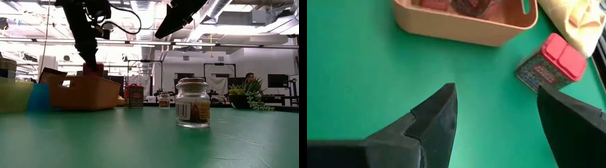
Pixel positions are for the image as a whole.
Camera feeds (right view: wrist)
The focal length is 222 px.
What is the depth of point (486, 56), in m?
0.356
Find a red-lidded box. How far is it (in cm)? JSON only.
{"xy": [552, 66], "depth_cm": 29.9}
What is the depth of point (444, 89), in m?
0.098
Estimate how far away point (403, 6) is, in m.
0.254
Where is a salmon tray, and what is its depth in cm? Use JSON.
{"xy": [411, 16], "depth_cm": 27.3}
